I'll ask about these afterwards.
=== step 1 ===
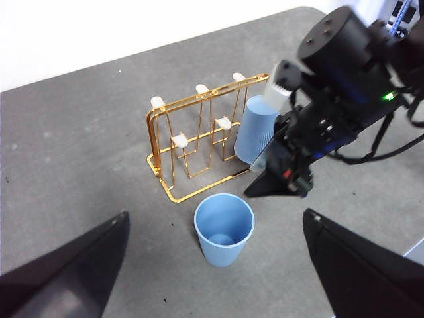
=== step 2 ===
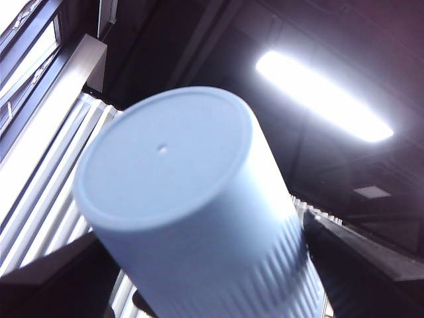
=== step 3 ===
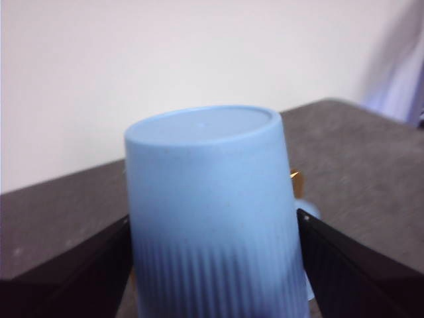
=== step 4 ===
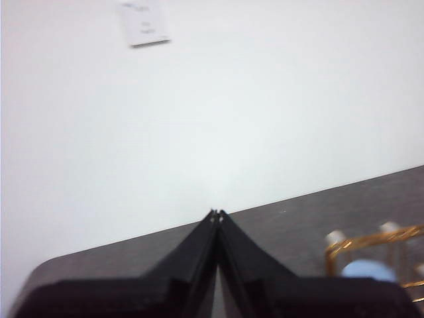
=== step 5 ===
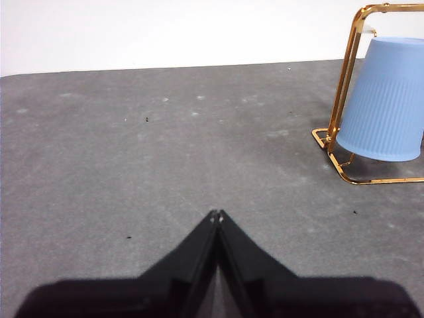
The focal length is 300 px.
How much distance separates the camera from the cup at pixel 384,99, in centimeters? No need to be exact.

28 cm

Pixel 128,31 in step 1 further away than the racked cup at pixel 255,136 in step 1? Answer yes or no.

Yes

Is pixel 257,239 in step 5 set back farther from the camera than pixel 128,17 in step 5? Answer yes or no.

No

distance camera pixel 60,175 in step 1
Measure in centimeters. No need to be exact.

57 cm

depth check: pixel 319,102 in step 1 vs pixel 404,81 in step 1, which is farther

Pixel 319,102 in step 1

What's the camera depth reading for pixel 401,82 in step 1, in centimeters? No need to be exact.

29 cm

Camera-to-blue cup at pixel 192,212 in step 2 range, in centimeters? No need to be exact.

8 cm

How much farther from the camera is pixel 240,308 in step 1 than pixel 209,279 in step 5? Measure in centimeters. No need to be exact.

34 cm

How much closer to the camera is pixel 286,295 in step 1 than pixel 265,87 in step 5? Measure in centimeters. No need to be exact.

13 cm

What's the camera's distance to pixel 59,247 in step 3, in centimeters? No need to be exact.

52 cm

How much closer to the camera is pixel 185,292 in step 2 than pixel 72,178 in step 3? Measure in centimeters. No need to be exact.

61 cm

